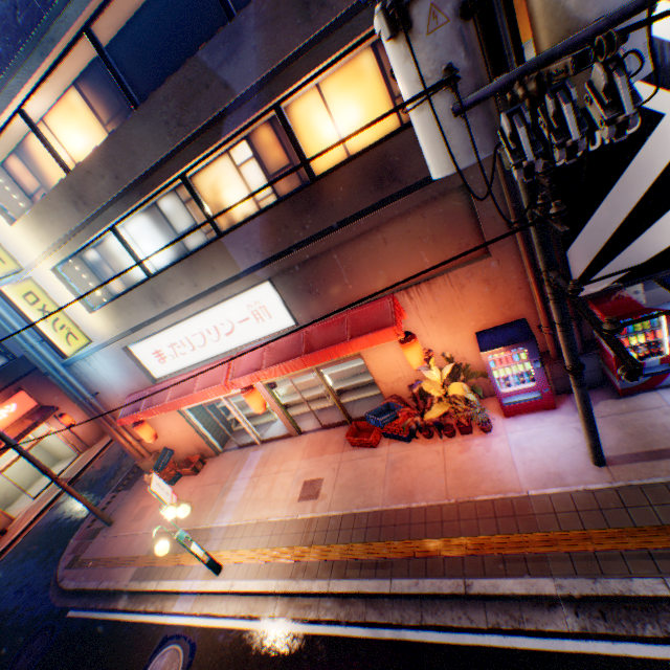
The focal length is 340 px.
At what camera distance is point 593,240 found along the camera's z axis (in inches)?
252

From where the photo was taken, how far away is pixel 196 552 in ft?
26.6

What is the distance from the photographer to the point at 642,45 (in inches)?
112

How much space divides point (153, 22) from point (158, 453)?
1374 centimetres

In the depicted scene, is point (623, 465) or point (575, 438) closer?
point (623, 465)

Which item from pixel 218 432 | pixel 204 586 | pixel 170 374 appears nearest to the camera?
pixel 204 586

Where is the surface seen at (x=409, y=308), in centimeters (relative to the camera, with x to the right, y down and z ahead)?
(182, -65, 816)

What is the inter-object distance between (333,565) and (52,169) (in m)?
12.6

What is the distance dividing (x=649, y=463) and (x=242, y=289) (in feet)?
30.4

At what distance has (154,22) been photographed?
7129 millimetres

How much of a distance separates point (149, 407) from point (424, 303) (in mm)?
9310

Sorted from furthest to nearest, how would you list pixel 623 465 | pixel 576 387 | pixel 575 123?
1. pixel 623 465
2. pixel 576 387
3. pixel 575 123

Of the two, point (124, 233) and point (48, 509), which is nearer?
point (124, 233)

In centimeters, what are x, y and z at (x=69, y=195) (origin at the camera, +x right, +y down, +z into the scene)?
(-675, -356, 852)

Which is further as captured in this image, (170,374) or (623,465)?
(170,374)

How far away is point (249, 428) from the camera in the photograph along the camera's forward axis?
12172 millimetres

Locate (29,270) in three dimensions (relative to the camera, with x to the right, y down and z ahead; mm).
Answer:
(-9259, -1953, 10164)

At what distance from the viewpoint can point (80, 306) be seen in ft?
34.4

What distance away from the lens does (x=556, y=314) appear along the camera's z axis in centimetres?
501

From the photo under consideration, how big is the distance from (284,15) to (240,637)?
12.1 meters

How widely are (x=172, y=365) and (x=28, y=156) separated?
23.1 ft

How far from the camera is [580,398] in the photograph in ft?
18.5

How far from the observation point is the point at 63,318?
34.9ft
